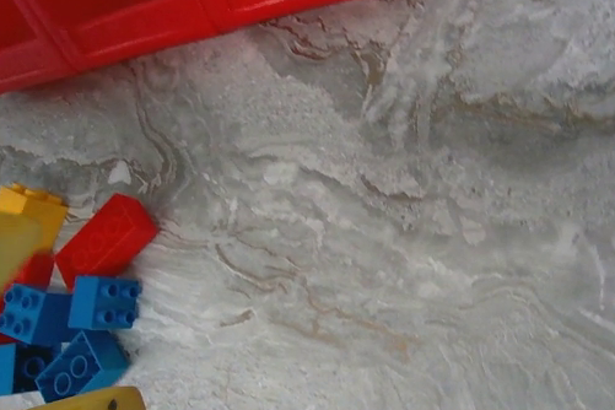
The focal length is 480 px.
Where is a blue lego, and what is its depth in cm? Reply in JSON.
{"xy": [102, 301], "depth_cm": 29.2}
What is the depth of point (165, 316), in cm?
30.5
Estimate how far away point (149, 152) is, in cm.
33.8
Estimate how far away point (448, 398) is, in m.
0.238
